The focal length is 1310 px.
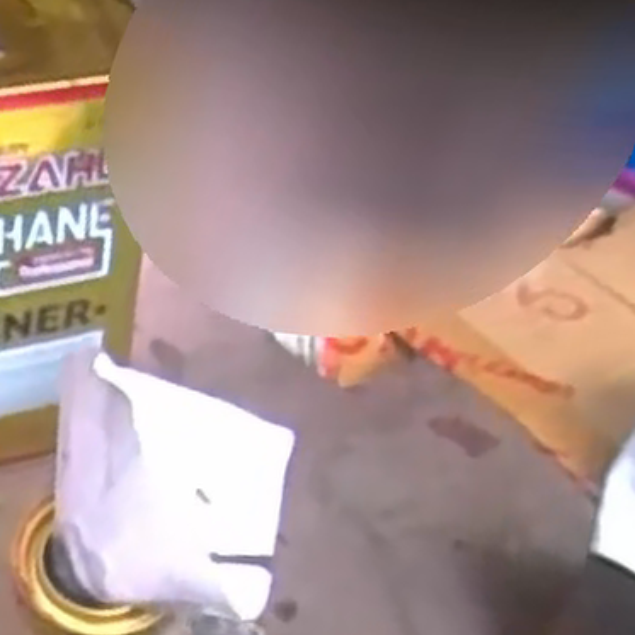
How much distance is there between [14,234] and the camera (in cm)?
58.6

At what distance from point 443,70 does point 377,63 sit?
5.9cm

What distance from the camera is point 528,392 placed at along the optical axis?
1.727 feet

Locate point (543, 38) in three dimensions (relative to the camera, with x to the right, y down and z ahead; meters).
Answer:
(0.183, -0.226, 1.068)

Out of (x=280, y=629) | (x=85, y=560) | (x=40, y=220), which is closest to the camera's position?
(x=85, y=560)

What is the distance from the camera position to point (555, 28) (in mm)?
1055

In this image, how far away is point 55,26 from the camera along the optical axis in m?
0.582

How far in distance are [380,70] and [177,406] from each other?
632 mm

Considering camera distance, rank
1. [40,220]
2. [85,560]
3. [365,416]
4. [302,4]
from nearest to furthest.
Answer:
[85,560] → [40,220] → [365,416] → [302,4]

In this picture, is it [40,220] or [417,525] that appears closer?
[40,220]

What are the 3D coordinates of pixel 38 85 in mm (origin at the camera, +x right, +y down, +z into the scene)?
(-117, -97, 538)

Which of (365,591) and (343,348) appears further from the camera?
(365,591)

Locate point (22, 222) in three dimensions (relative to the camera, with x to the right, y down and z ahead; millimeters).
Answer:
(-133, -43, 583)

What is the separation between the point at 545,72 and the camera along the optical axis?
1.089 meters

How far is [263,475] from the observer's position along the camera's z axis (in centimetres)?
55.9

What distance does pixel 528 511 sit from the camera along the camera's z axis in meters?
0.734

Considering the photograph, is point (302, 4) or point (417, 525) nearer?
point (417, 525)

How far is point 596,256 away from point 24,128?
0.855 feet

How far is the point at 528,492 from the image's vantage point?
29.44 inches

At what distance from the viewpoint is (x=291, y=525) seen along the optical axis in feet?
2.294

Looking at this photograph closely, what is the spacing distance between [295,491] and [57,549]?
193 millimetres

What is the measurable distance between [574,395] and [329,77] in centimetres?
69.8

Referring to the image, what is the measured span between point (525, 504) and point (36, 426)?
0.895 feet
